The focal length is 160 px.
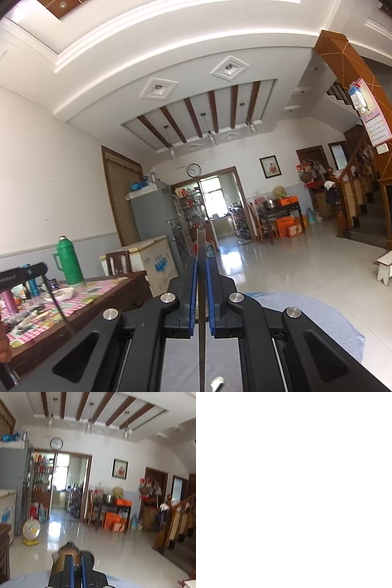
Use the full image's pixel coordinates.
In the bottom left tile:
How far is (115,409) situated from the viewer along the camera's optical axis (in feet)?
10.833

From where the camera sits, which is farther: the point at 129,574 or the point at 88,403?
the point at 88,403

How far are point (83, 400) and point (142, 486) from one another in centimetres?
334.1

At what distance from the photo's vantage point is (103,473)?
4.966 m

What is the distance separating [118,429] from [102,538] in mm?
2885

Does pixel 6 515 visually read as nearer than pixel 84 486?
Yes

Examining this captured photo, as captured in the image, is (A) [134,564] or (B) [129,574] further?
(A) [134,564]

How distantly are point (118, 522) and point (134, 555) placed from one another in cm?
165.2

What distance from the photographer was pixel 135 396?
2.441 metres

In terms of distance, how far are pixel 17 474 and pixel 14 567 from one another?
5.501ft

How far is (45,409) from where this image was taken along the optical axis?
334.6cm

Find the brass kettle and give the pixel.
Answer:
(58, 560)

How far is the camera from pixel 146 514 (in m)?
5.079

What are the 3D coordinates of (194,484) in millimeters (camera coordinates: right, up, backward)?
(3698, 353, -5489)

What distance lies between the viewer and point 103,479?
16.289 feet

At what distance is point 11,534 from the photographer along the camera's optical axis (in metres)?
2.307

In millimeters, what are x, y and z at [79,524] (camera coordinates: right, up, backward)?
(-512, -947, -4413)

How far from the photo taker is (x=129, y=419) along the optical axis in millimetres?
3643
